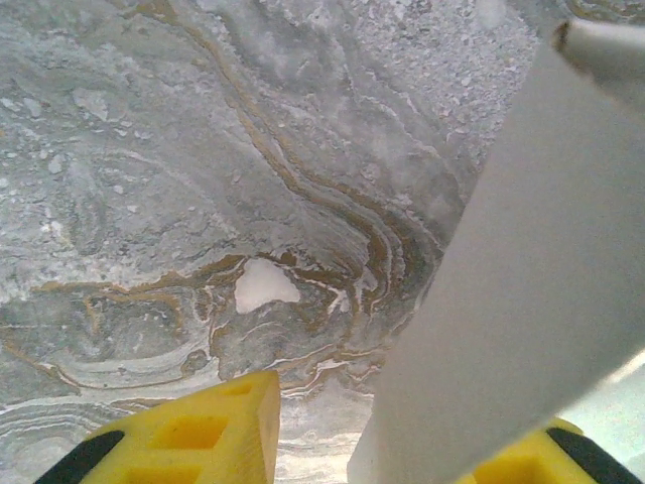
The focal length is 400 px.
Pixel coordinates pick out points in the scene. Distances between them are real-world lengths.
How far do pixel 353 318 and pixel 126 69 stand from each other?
108 mm

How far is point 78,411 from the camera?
0.407 feet

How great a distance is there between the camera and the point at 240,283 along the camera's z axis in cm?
13.1

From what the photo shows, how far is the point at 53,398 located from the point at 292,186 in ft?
0.330

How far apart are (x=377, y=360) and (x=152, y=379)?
7.7 cm

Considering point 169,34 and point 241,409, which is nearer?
point 241,409

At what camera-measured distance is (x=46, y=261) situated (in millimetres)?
118

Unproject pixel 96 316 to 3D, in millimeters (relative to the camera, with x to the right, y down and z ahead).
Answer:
(-72, 23, 122)

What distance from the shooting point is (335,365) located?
142mm

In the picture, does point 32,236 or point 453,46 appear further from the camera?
point 453,46

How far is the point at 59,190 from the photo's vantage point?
0.117m

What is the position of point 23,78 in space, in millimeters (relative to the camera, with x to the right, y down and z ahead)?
(-87, -47, 112)

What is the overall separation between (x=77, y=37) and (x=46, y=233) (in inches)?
2.28

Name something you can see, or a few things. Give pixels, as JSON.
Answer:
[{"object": "white panel", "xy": [524, 304]}]

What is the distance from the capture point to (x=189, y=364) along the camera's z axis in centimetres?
13.0

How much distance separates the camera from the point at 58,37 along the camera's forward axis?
113 millimetres

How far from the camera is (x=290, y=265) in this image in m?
0.135

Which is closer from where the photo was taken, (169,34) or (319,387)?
(169,34)
